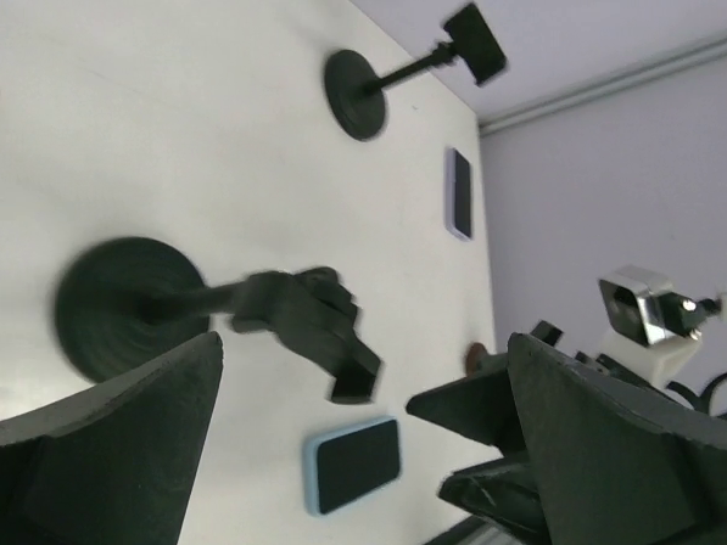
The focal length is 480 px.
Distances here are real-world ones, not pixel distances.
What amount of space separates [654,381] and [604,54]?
2.249ft

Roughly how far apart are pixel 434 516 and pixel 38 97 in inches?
23.88

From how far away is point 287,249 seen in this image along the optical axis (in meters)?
0.48

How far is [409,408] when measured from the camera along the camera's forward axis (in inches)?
13.14

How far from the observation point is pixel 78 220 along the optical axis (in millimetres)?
326

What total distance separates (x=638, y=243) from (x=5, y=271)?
0.83m

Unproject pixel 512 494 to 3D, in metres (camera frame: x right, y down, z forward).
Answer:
(0.076, 0.113, 0.238)

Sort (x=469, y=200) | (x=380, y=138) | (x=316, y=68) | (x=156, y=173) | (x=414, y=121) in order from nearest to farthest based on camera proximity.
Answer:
1. (x=156, y=173)
2. (x=316, y=68)
3. (x=380, y=138)
4. (x=414, y=121)
5. (x=469, y=200)

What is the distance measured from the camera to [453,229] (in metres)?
0.76

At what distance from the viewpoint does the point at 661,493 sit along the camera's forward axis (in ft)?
0.23

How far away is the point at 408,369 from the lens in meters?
0.61

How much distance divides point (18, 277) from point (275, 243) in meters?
0.22

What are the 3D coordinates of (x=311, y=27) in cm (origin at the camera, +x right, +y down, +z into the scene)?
(-6.0, -28.3, 55.8)

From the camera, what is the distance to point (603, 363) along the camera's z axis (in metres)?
0.30

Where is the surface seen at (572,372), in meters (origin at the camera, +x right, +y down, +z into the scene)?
(0.046, 0.022, 0.104)

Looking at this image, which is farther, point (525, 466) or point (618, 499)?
point (525, 466)

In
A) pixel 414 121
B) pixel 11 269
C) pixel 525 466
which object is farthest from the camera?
pixel 414 121

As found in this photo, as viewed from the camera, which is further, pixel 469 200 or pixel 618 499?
pixel 469 200

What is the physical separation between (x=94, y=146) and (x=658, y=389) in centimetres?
40.2

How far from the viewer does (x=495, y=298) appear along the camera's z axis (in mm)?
904

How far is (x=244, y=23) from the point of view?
47.6cm

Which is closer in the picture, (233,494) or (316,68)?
(233,494)

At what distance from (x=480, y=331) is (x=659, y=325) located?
1.737 ft
